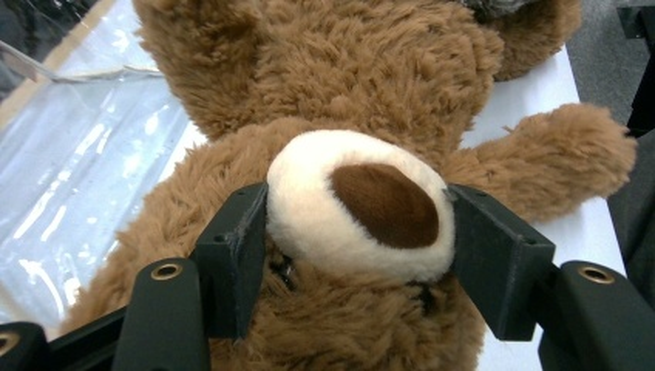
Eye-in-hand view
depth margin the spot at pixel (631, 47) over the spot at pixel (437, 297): 0.985 metres.
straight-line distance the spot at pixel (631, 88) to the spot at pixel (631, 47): 0.195 metres.
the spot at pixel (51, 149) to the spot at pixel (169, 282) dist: 0.330 metres.
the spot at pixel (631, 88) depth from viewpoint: 0.991 metres.
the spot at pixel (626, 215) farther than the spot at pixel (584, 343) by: 0.228 metres.
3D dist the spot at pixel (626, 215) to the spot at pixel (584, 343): 0.311 metres.
